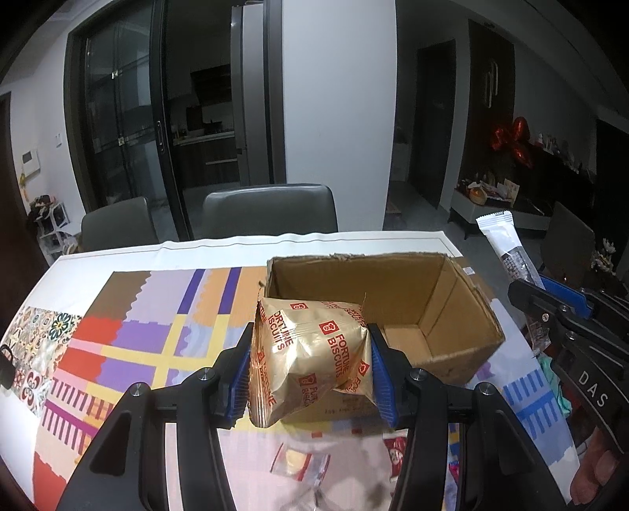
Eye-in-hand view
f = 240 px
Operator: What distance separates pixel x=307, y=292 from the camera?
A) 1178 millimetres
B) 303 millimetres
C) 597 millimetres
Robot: B
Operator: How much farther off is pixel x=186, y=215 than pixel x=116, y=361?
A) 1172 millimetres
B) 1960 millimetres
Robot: A
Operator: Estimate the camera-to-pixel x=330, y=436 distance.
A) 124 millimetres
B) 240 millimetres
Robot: B
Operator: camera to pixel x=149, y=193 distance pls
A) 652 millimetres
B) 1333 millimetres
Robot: B
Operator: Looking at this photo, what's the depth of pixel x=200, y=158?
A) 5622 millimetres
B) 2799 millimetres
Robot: B
